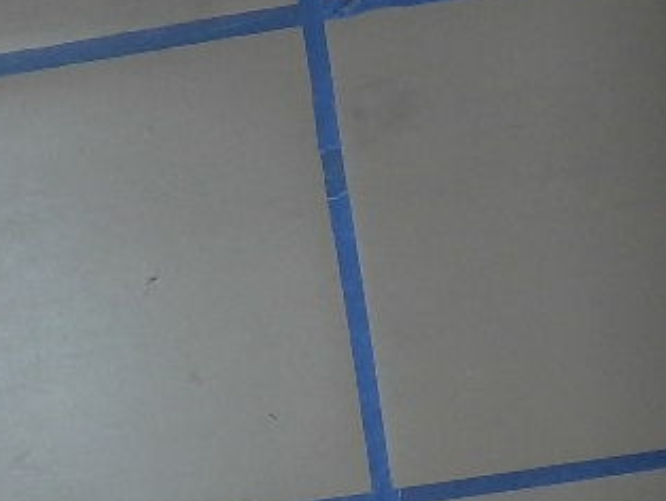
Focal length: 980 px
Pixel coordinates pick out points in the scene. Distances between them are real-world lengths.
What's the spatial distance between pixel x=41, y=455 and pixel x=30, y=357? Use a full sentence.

In the real scene, pixel x=41, y=455 and pixel x=30, y=357 are separated by 5.1 centimeters, point to point.

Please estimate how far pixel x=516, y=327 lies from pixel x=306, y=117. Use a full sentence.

Pixel x=516, y=327 and pixel x=306, y=117 sit about 14.3 centimeters from each other.

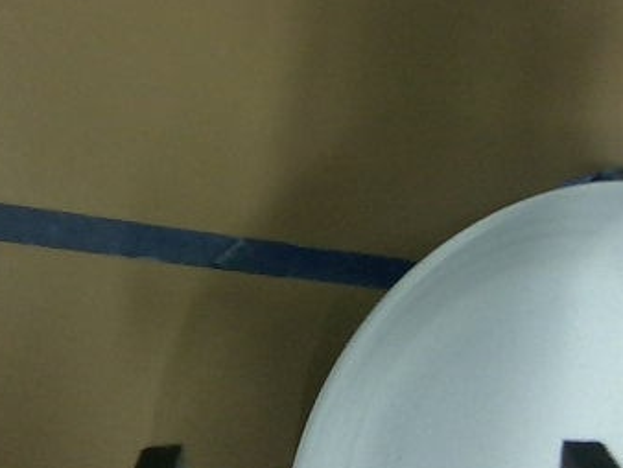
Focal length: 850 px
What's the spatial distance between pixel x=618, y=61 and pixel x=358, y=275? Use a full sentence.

In the real scene, pixel x=618, y=61 and pixel x=358, y=275 are separated by 11.3 centimeters, point to point.

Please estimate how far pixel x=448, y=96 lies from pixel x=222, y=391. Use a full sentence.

Pixel x=448, y=96 and pixel x=222, y=391 sit about 11.5 centimeters from each other.

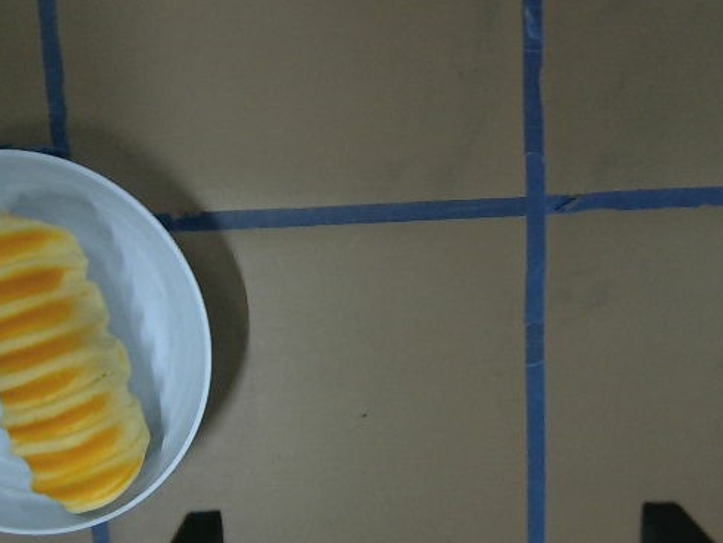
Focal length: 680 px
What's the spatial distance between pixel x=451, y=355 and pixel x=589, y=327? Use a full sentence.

In the real scene, pixel x=451, y=355 and pixel x=589, y=327 are separated by 7.5 centimeters, point to point.

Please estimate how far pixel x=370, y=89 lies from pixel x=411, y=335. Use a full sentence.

Pixel x=370, y=89 and pixel x=411, y=335 sit about 13.0 centimeters from each other.

